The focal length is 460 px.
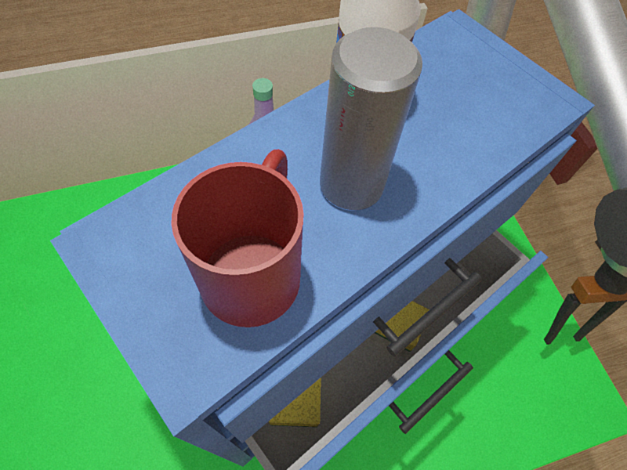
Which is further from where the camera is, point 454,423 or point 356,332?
point 454,423

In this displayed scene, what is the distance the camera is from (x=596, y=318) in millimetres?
713

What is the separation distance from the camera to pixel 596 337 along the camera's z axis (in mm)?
1616

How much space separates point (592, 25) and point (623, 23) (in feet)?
0.117

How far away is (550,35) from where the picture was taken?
2379 millimetres

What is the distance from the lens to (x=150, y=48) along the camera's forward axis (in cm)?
100.2

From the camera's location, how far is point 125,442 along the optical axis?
0.727m

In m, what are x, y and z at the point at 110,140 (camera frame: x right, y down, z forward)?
(-0.513, -0.238, 1.170)

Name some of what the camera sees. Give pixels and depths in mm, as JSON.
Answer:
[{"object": "mug", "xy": [242, 236], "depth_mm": 352}, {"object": "can", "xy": [366, 113], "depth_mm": 273}]

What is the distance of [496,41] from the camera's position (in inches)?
18.82

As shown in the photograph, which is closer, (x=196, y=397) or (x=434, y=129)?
(x=196, y=397)

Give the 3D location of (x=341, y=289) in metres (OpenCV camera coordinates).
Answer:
(0.020, 0.040, 0.340)

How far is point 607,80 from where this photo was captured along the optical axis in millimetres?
554

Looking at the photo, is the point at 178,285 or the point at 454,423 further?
the point at 454,423

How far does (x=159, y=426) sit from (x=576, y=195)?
1.825 metres

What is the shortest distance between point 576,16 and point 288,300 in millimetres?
529

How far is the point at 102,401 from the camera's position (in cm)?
75.4

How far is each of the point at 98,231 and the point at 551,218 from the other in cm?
185.8
